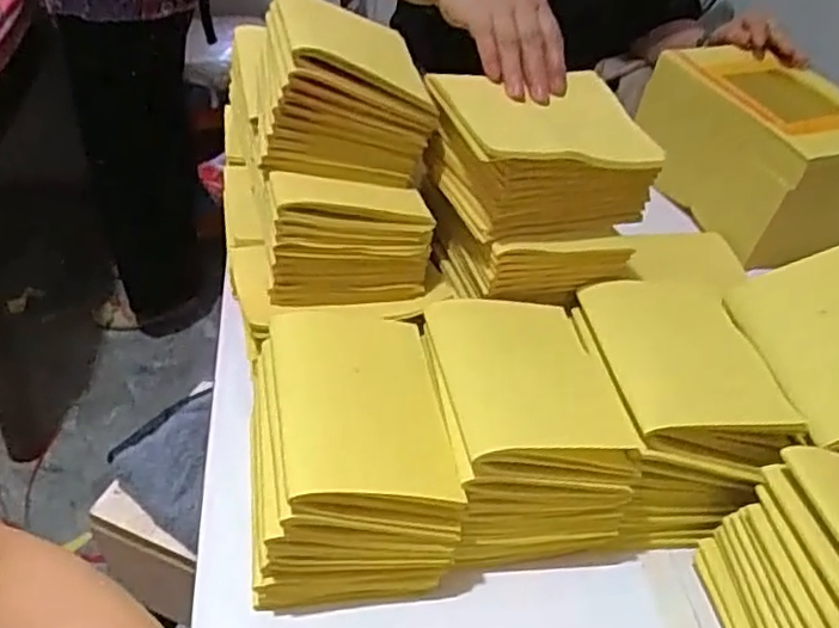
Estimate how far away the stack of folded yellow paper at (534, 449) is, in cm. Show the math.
Edge pixels: (529, 303), (529, 561)
Actual span ~ 18.5 cm
Span in the image = 561 - 303 = 258 px
Focal length ~ 770 px
Depth = focal length * actual span / span in the image = 770 * 18.5 / 258 = 55.2 cm
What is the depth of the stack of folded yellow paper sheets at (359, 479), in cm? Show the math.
Edge pixels: (359, 315), (359, 602)
Actual span ~ 19.8 cm
Span in the image = 602 - 315 = 287 px
Depth = focal length * actual span / span in the image = 770 * 19.8 / 287 = 53.1 cm
